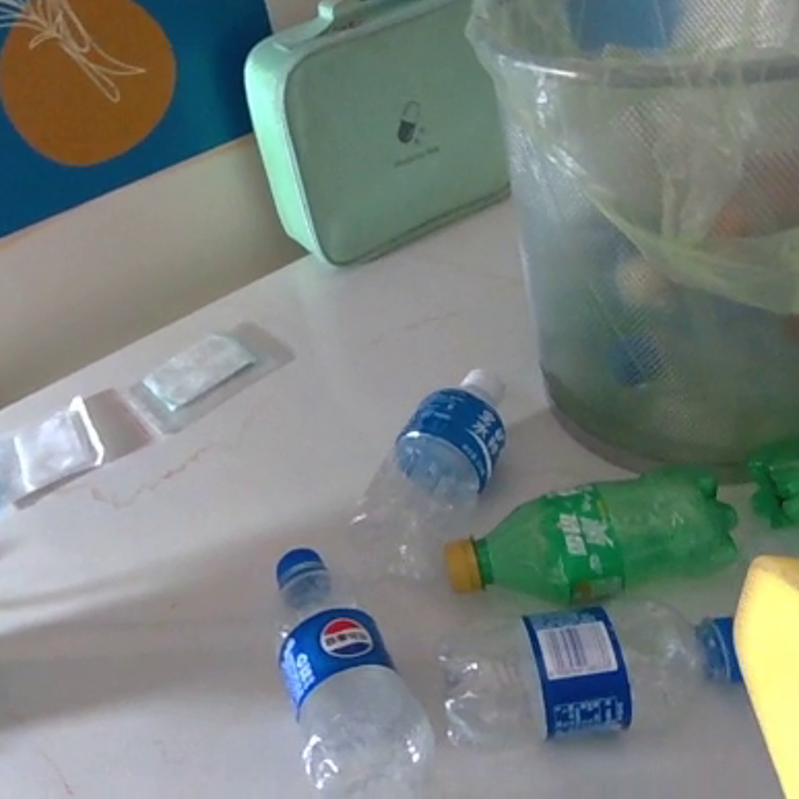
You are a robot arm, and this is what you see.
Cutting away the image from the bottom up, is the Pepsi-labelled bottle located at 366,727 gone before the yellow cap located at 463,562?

yes

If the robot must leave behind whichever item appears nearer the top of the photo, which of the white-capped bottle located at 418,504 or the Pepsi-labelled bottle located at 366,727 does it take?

the Pepsi-labelled bottle

